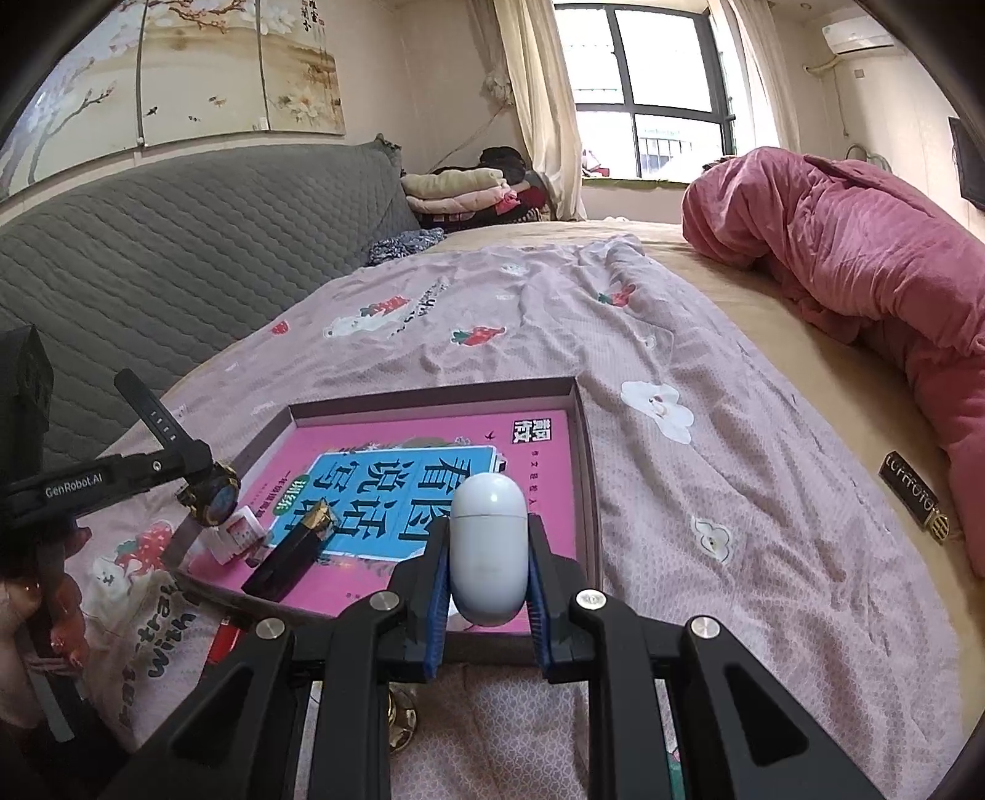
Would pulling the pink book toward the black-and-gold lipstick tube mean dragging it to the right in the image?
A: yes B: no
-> B
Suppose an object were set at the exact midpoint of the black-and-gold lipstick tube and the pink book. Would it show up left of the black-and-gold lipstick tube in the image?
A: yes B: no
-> B
